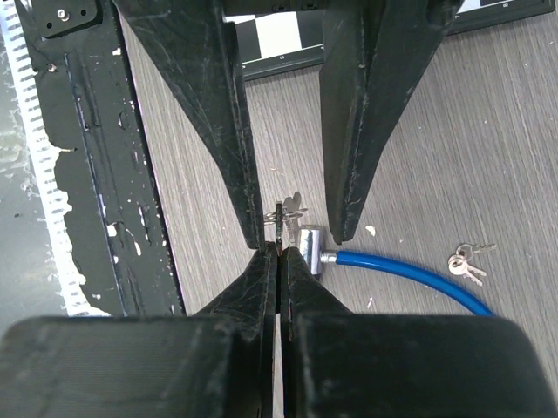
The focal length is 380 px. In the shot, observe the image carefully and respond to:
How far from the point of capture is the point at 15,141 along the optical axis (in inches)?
15.83

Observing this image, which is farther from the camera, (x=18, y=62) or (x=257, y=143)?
(x=18, y=62)

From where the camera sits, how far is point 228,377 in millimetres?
41

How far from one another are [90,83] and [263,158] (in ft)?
0.645

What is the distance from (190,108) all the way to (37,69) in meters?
0.402

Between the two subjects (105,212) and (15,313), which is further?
(15,313)

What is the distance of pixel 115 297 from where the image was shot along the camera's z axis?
1.259 feet

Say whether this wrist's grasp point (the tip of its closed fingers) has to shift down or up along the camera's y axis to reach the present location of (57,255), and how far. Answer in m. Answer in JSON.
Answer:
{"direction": "down", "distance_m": 0.031}

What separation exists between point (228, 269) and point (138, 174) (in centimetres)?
13.1

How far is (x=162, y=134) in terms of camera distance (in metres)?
0.371

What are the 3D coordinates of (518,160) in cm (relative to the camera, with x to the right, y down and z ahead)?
(19.9, -4.0, 30.6)

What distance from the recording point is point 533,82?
30.2 cm

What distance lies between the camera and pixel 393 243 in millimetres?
329

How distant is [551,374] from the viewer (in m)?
0.306

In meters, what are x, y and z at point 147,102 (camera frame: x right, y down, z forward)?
(-0.129, -0.105, 0.373)

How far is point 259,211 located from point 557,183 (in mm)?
299

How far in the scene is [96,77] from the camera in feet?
1.252

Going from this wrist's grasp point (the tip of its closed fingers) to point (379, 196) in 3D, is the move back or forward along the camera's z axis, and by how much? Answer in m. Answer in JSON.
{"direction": "forward", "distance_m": 0.181}

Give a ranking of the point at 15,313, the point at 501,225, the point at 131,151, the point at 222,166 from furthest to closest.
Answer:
the point at 15,313 → the point at 131,151 → the point at 501,225 → the point at 222,166

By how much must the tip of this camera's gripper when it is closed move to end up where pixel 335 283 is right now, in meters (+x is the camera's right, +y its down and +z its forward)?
(0.051, 0.050, 0.192)

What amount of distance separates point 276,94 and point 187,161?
0.351ft

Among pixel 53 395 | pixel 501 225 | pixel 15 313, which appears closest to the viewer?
pixel 53 395

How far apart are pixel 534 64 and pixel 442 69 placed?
0.072m

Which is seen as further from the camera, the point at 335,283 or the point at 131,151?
the point at 131,151

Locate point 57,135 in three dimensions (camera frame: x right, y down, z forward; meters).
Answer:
(-0.227, -0.076, 0.391)

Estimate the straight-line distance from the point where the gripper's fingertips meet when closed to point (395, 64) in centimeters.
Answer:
8.7

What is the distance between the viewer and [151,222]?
0.376 meters
